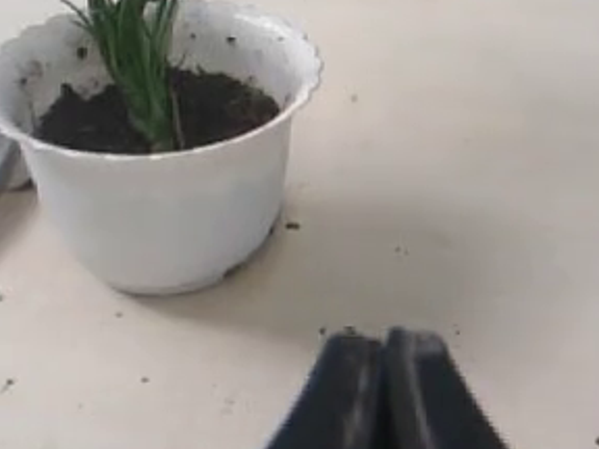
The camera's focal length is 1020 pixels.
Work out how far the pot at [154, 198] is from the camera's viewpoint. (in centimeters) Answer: 34.9 cm.
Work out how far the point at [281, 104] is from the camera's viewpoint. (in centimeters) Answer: 40.1 cm.
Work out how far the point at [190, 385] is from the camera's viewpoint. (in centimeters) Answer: 36.7 cm.
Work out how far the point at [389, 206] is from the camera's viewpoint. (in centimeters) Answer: 44.7 cm.
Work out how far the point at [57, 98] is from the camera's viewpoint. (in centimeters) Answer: 41.3 cm.
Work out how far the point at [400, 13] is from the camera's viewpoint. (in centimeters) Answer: 60.5 cm.
